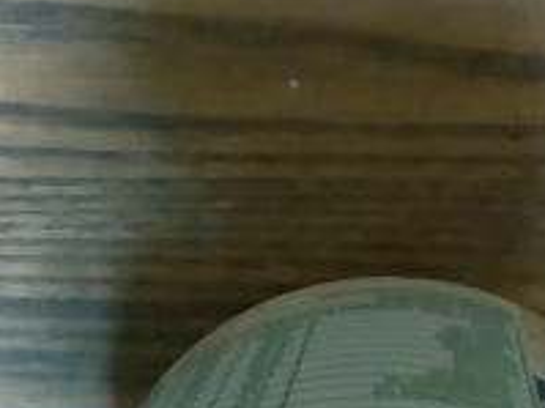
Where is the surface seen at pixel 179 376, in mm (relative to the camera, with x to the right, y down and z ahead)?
(-10, 19, 98)

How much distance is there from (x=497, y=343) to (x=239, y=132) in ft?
0.121

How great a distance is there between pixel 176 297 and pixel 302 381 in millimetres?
31

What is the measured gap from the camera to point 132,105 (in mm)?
103

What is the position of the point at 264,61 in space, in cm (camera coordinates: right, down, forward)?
(0.0, -1.5, 9.9)

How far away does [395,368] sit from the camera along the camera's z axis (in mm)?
80

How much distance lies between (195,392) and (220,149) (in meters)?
0.029

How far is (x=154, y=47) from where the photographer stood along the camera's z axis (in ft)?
0.331

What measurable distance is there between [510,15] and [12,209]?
0.060 metres

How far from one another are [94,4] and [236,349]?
0.040 metres

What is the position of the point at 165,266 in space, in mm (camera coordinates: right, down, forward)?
(-12, 8, 107)

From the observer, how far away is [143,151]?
104mm

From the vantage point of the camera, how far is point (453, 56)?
0.095 metres

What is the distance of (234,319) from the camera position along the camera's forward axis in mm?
105

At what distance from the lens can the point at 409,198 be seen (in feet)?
0.326

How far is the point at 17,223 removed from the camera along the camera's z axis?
0.108 meters

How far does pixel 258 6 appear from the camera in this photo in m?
0.098

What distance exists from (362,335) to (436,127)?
2.5 cm
